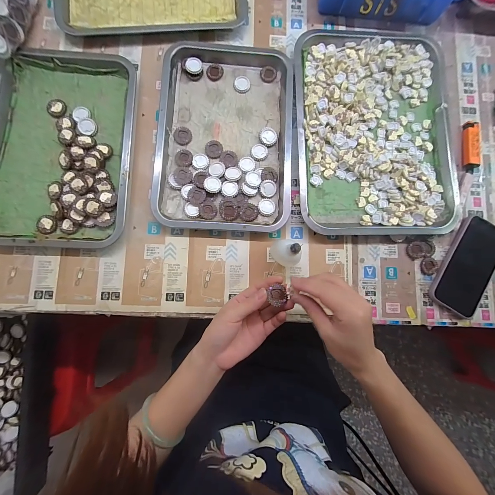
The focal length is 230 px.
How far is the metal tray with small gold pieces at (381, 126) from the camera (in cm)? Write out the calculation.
Opposite edges: (375, 29), (375, 235)
Actual size: about 34.4 cm
Size in the image = 235 - 29 = 206 px
Distance from the camera = focal length * actual size / size in the image = 230 * 34.4 / 206 = 38.4 cm
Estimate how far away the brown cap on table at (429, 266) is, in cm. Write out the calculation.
Opposite edges: (419, 266), (438, 266)
Actual size: about 3.1 cm
Size in the image = 438 - 419 = 19 px
Distance from the camera = focal length * actual size / size in the image = 230 * 3.1 / 19 = 37.5 cm
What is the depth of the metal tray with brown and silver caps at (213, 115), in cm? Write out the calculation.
Opposite edges: (221, 44), (221, 230)
Actual size: about 30.0 cm
Size in the image = 230 - 44 = 186 px
Distance from the camera = focal length * actual size / size in the image = 230 * 30.0 / 186 = 37.1 cm
